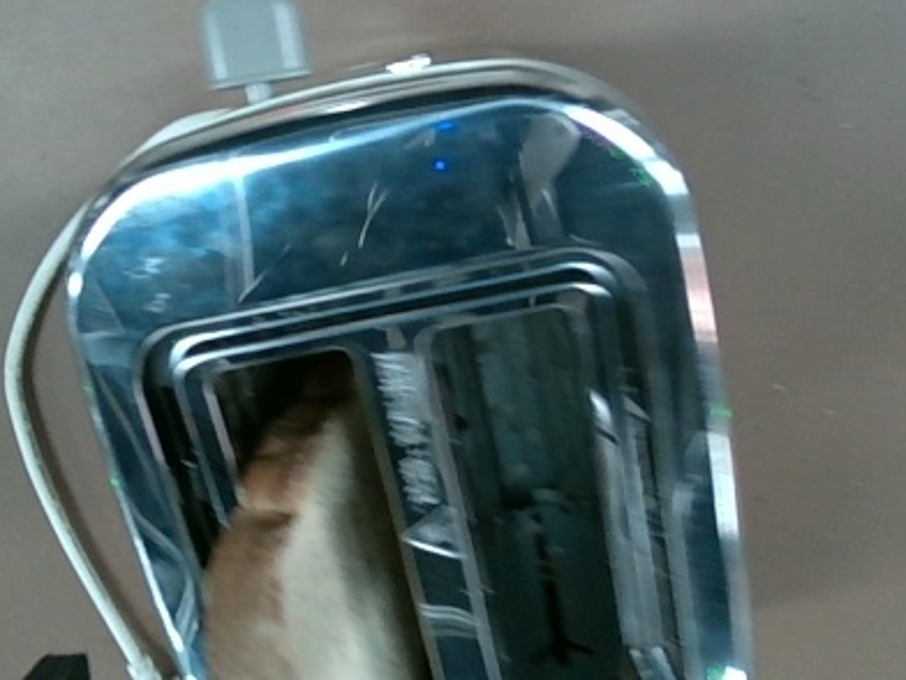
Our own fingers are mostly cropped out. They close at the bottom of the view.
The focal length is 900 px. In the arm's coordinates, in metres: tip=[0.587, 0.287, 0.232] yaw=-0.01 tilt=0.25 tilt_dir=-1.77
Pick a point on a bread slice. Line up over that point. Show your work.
Bread slice: at (317, 658)
Where the gripper would land: (386, 508)
Error right in the picture ≈ -0.014 m
Error up in the picture ≈ -0.022 m
Picture right, in the arm's axes = (cos(yaw), sin(yaw)) = (cos(-0.01), sin(-0.01)) = (1.000, -0.010)
Picture up, in the arm's axes = (-sin(yaw), cos(yaw)) = (0.010, 1.000)
Move = error right · picture right + error up · picture up = -0.014 · (1.000, -0.010) + (-0.022) · (0.010, 1.000) = (-0.014, -0.022) m
Target = tip + move = (0.587, 0.287) + (-0.014, -0.022) = (0.573, 0.265) m
Length of the move = √((-0.014)² + (-0.022)²) = 0.026 m
Already lined up (within 0.02 m)? 0.026 ≥ 0.02, so no
